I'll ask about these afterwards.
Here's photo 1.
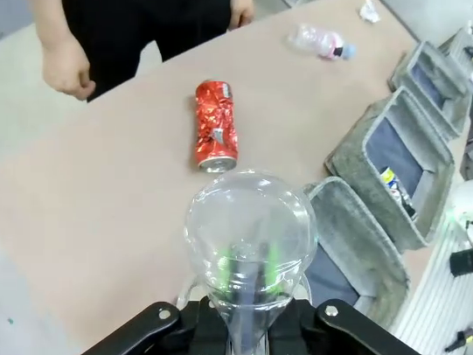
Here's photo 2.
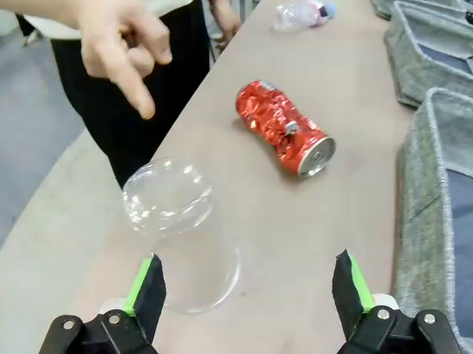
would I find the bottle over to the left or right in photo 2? right
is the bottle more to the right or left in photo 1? right
